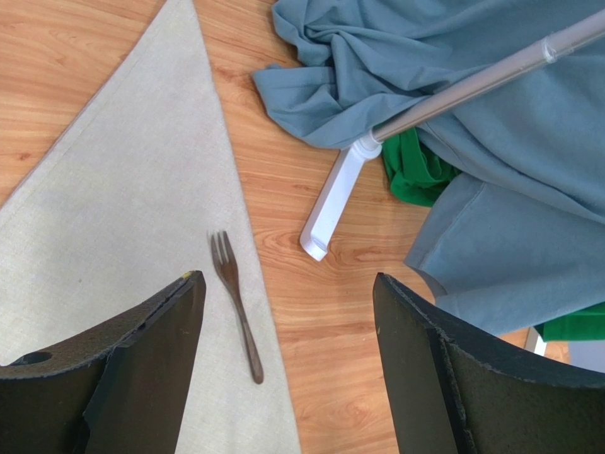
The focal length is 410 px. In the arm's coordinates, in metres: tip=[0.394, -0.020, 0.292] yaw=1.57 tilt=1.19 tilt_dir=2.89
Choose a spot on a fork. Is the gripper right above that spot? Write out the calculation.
Fork: at (237, 308)
Where the gripper would land: (132, 311)
Error right in the picture: about 0.106 m
Error up in the picture: about 0.007 m
Picture right, in the arm's axes = (cos(yaw), sin(yaw)) = (cos(1.57), sin(1.57)) = (0.001, 1.000)
Picture up, in the arm's axes = (-sin(yaw), cos(yaw)) = (-1.000, 0.001)
Move = error right * picture right + error up * picture up = 0.106 * (0.001, 1.000) + 0.007 * (-1.000, 0.001) = (-0.007, 0.106) m
New position = tip + move = (0.394, -0.020) + (-0.007, 0.106) = (0.387, 0.086) m
Length of the move = sqrt((-0.007)^2 + 0.106^2) = 0.106 m
Lined up (within 0.02 m)? 0.106 >= 0.02, so no
